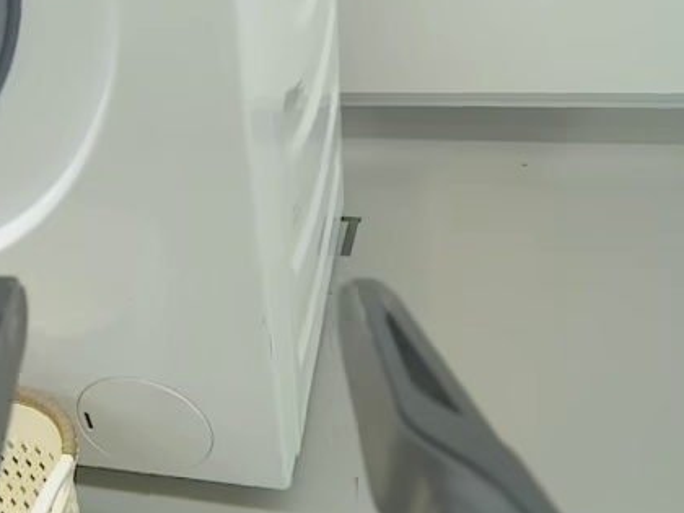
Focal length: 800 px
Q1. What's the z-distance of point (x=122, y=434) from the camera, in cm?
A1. around 64.0 cm

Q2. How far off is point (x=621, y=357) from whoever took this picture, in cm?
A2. around 84.8 cm

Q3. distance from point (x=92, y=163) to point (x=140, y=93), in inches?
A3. around 2.4 in

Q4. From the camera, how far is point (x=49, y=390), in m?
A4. around 0.614 m

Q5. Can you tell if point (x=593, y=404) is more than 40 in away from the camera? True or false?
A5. false

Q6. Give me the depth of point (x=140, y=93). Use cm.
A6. around 46.0 cm

